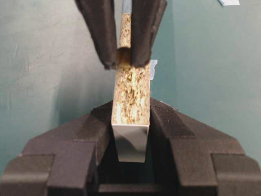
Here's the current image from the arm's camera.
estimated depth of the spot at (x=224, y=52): 7.4 in
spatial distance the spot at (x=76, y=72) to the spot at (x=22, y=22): 2.6 in
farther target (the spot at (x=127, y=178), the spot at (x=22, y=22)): The spot at (x=22, y=22)
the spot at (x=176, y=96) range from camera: 6.6 in
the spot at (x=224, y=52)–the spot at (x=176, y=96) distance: 2.1 in
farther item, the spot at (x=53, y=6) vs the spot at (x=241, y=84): The spot at (x=53, y=6)
